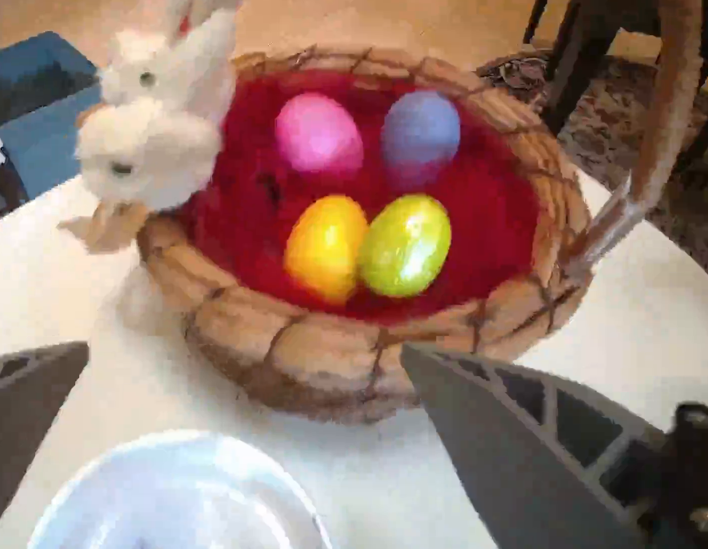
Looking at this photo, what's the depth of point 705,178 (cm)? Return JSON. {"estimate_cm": 167.9}
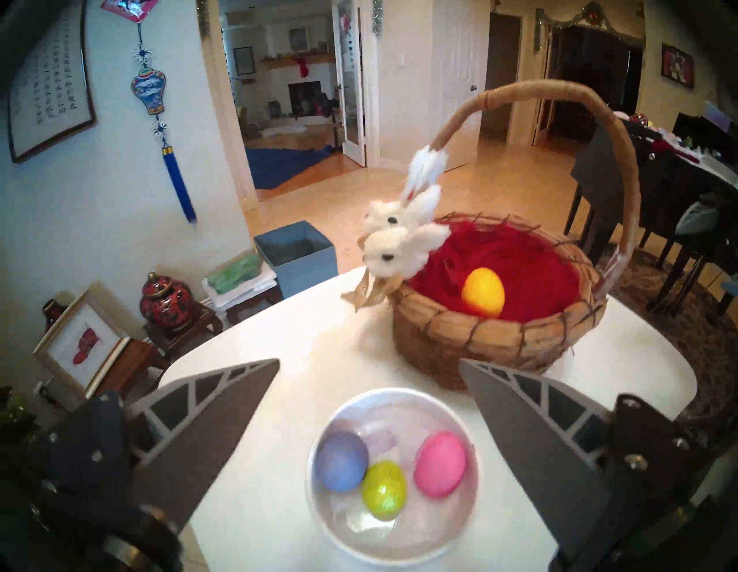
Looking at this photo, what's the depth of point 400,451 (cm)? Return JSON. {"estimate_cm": 24.4}
